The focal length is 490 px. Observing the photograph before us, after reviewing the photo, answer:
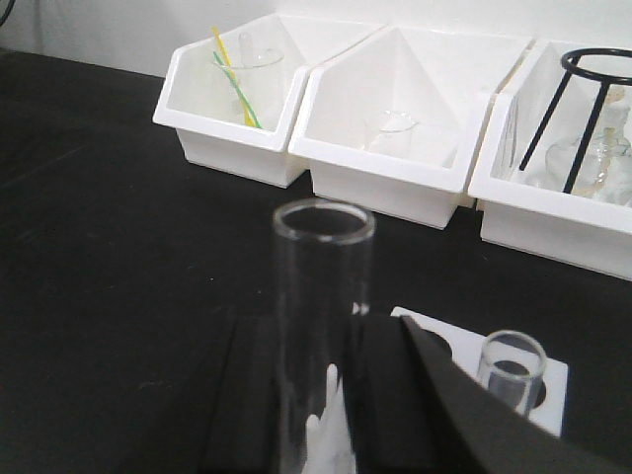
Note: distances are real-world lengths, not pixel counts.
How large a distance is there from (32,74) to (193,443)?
0.91 m

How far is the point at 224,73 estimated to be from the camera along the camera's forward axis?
1.743ft

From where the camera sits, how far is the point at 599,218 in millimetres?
327

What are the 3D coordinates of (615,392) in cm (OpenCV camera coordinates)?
(17.3, 9.9, 28.5)

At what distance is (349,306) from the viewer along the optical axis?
0.09 metres

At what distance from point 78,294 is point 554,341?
33.3cm

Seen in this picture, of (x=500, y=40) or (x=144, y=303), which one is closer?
(x=144, y=303)

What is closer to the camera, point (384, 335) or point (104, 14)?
point (384, 335)

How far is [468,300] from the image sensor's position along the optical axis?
34.9 centimetres

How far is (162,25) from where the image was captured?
73.0cm

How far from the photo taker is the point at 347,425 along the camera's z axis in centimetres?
10.0

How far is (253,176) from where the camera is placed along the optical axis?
494mm

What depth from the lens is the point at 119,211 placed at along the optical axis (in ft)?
1.50

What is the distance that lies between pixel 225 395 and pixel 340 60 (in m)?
0.42

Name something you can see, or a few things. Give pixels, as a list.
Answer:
- clear glass test tube (321,336)

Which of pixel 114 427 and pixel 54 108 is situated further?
pixel 54 108

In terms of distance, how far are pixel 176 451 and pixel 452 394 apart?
4.2 centimetres

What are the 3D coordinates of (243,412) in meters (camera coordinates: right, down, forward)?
(-0.011, 0.030, 0.077)
